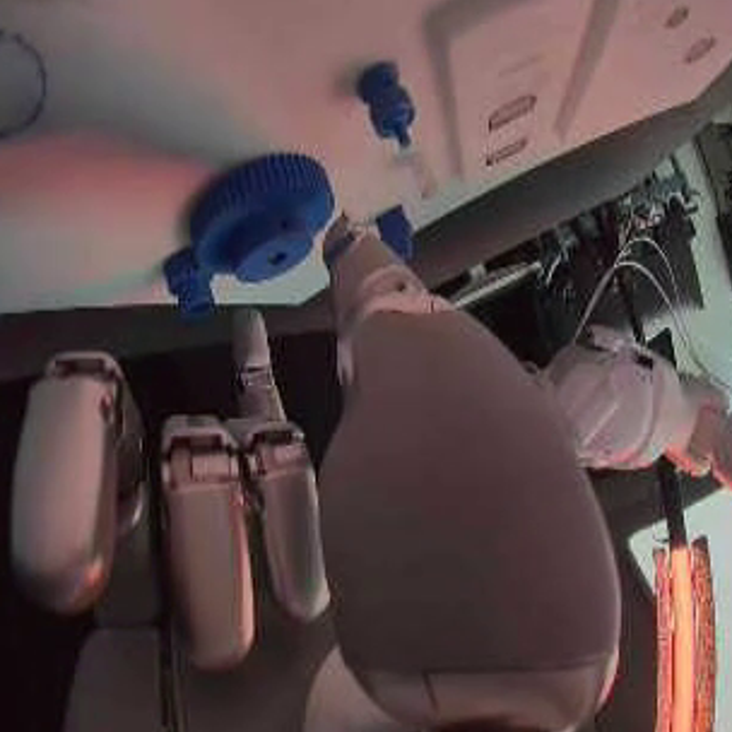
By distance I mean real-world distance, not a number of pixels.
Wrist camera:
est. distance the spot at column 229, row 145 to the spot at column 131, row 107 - 0.04 meters
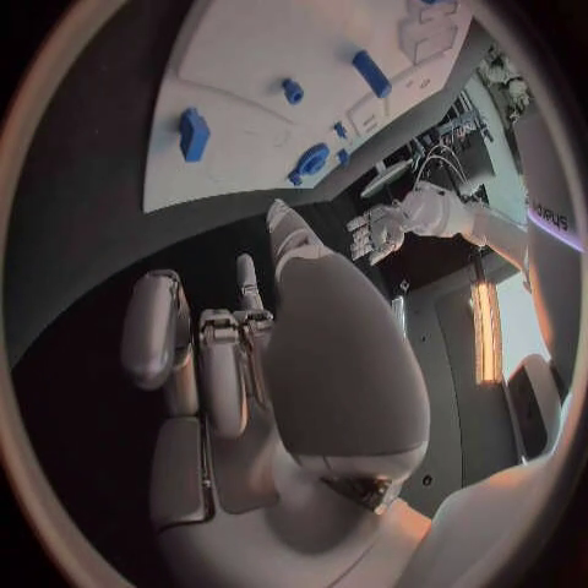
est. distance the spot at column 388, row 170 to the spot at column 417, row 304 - 1.85 meters
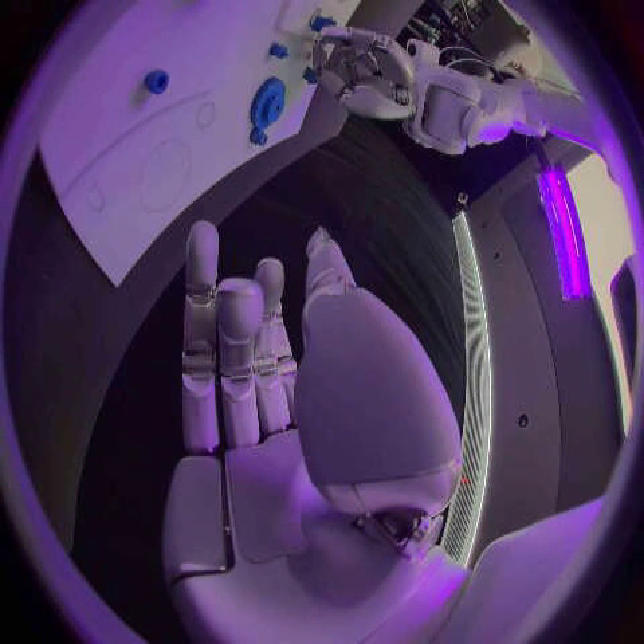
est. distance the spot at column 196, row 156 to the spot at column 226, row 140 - 0.05 meters
